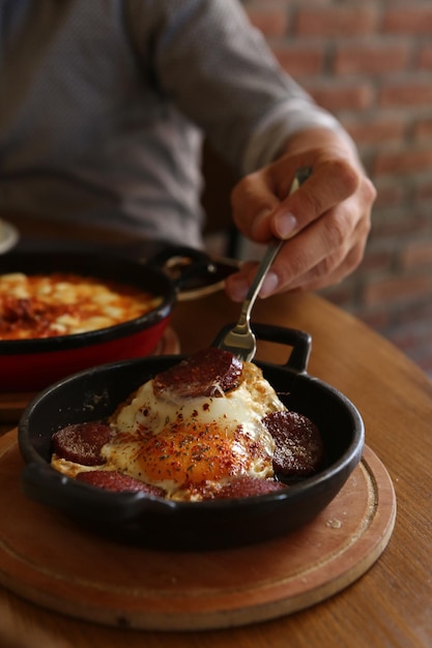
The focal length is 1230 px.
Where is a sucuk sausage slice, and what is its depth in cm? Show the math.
Pixel: (201, 375)
Opposite edges: (153, 386), (241, 365)
Apparent size = sqrt((241 - 153)^2 + (386 - 365)^2) = 90 px
Actual size: about 4.4 cm
Distance from the camera = focal length * actual size / apparent size = 1230 * 4.4 / 90 = 60.1 cm
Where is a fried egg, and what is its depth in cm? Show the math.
Pixel: (195, 437)
Opposite edges: (102, 453), (284, 408)
Apparent size = sqrt((284 - 102)^2 + (453 - 408)^2) = 187 px
Actual size: about 8.6 cm
Distance from the camera = focal length * actual size / apparent size = 1230 * 8.6 / 187 = 56.6 cm
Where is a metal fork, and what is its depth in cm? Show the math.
Pixel: (241, 328)
Opposite edges: (235, 355), (304, 167)
Apparent size = sqrt((304 - 235)^2 + (355 - 167)^2) = 200 px
Actual size: about 10.8 cm
Distance from the camera = focal length * actual size / apparent size = 1230 * 10.8 / 200 = 66.4 cm
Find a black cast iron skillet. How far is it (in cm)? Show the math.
Pixel: (205, 513)
Opposite edges: (25, 467), (361, 451)
Apparent size = sqrt((361 - 25)^2 + (467 - 451)^2) = 336 px
Actual size: about 14.3 cm
Distance from the camera = focal length * actual size / apparent size = 1230 * 14.3 / 336 = 52.3 cm
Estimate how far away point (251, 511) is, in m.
0.507
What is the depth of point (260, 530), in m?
0.522
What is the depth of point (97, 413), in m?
0.606
